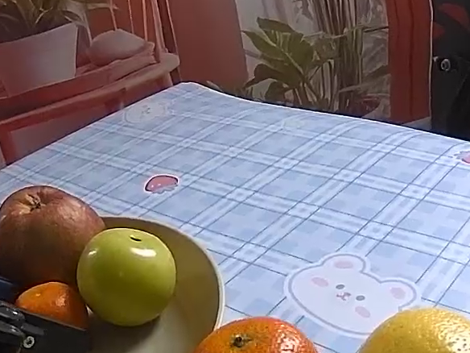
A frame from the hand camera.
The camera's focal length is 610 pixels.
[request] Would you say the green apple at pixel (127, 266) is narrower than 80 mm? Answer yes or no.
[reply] Yes
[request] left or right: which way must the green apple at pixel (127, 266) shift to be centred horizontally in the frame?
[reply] Right
